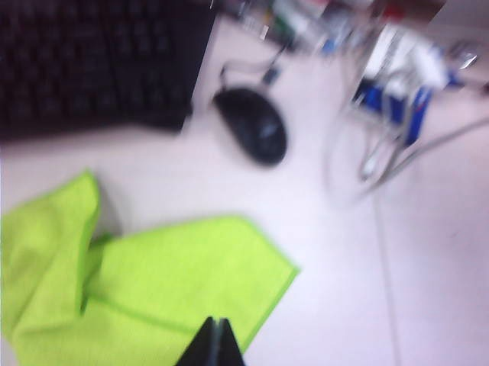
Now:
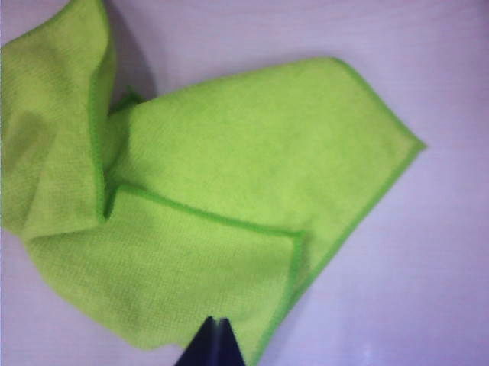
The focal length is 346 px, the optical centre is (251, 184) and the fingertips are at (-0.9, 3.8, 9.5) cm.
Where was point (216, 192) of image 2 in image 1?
[159, 302]
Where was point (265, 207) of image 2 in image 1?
[194, 313]
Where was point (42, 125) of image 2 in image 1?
[40, 254]
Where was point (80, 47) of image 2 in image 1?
[75, 208]
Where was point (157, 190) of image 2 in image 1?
[116, 300]
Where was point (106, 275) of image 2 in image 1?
[70, 363]
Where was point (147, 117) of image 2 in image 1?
[115, 250]
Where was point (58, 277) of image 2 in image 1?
[34, 363]
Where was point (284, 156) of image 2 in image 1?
[208, 277]
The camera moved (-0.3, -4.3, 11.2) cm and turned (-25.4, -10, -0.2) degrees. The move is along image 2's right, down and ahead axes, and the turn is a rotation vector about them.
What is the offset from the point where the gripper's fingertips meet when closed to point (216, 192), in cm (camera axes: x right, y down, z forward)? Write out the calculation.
In image 1: (159, 302)
Lens distortion: small
Without the rotation = (159, 302) rotated by (25.4, 10, 0.2) degrees = (225, 143)
Parallax in y = 143 - 192 = -49 px
Pixels from centre = 143 - 184 = -41 px
Depth = (focal length * move down - pixels from centre * move ahead) / parallax = (346 * (-4.3) - (-41) * 11.2) / (-49) = (-1487.8 - (-459.2)) / (-49) = -1028.6 / (-49) = 21.0 cm
Right of the camera = (x - centre x) * depth / focal length = (216 - 251) * 21.0 / 346 = -2.1 cm
Down from the camera = (y - centre y) * depth / focal length = (192 - 184) * 21.0 / 346 = 0.5 cm
From the fingertips = (right, down, depth) - fingertips = (-2.1, 0.5, 21.0) - (-0.9, 3.8, 9.5) = (-1.2, -3.3, 11.5) cm
Between the fingers? no
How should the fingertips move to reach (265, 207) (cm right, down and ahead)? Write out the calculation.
In image 1: (194, 313)
Lens distortion: small
Without the rotation = (194, 313) rotated by (25.4, 10, 0.2) degrees = (257, 153)
Parallax in y = 153 - 207 = -54 px
Pixels from centre = 153 - 184 = -31 px
Depth = (focal length * move down - pixels from centre * move ahead) / parallax = (346 * (-4.3) - (-31) * 11.2) / (-54) = (-1487.8 - (-347.2)) / (-54) = -1140.6 / (-54) = 21.1 cm
Right of the camera = (x - centre x) * depth / focal length = (265 - 251) * 21.1 / 346 = 0.9 cm
Down from the camera = (y - centre y) * depth / focal length = (207 - 184) * 21.1 / 346 = 1.4 cm
From the fingertips = (right, down, depth) - fingertips = (0.9, 1.4, 21.1) - (-0.9, 3.8, 9.5) = (1.8, -2.4, 11.6) cm
Between the fingers? no
